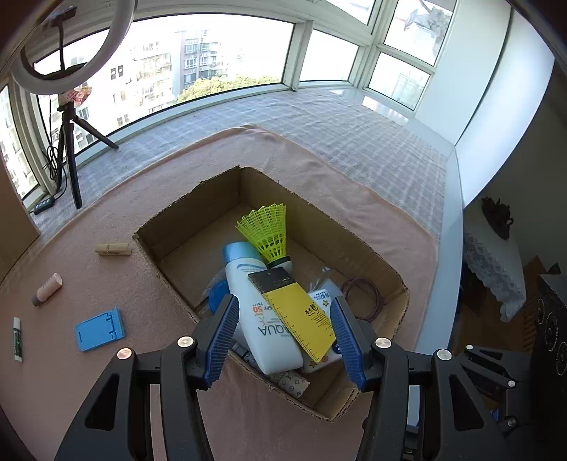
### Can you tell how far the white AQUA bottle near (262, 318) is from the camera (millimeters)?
~167 millimeters.

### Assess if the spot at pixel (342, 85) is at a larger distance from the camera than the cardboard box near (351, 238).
Yes.

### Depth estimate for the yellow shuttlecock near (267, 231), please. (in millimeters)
~240 millimeters.

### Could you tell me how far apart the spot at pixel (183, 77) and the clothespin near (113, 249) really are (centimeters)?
~52.4 centimeters.

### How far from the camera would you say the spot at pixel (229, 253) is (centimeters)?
~22.6 centimeters.

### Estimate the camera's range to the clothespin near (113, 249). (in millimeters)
~225 millimeters.

